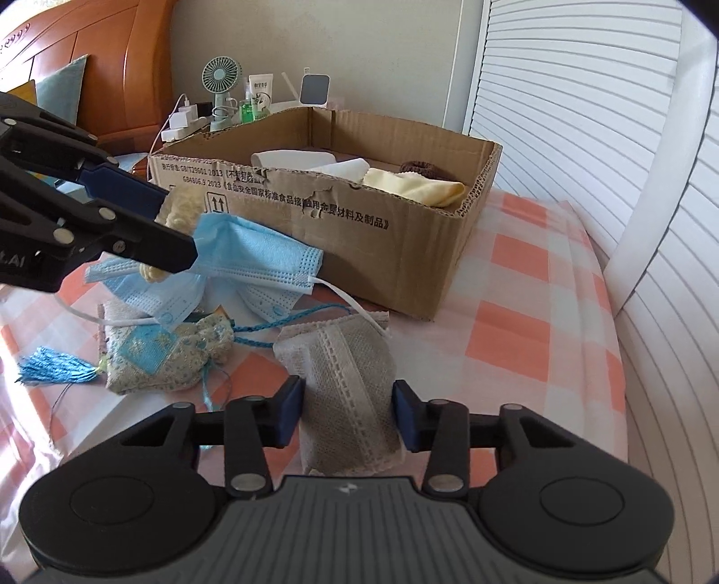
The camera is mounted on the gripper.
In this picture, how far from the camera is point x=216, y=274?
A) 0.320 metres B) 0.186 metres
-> B)
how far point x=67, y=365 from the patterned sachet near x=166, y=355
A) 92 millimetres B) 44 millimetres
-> A)
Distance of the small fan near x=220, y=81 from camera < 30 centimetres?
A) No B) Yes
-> A)
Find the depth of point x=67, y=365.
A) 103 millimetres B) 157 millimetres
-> B)
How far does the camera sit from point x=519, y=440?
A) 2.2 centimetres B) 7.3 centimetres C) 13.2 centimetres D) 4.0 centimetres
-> B)
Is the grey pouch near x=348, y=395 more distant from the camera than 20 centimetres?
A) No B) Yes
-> A)
